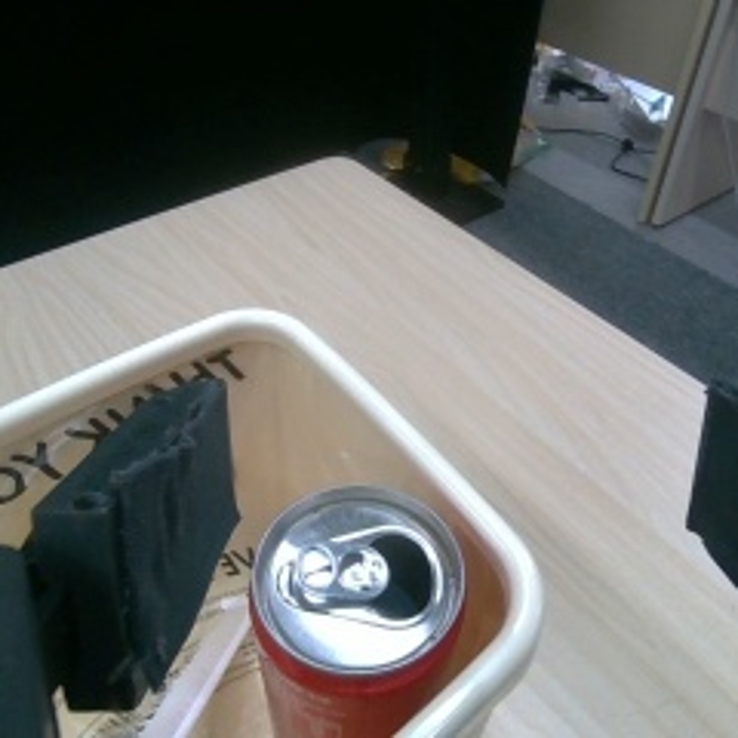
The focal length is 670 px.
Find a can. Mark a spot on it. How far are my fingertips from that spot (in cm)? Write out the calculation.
Where the fingertips would meet: pixel (454, 407), depth ~ 11.2 cm
Can: pixel (361, 576), depth ~ 16.9 cm
Ahead = object depth - fingertip depth = 16.9 - 11.2 = 5.7 cm
Right of the fingertips ~ -1.9 cm
Down from the fingertips ~ 4.6 cm
Distance = sqrt(ahead**2 + right**2 + down**2) = sqrt(5.7**2 + (-1.9)**2 + 4.6**2) = 7.6 cm
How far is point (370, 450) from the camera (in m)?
0.227
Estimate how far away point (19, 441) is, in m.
0.214
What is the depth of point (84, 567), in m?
0.065
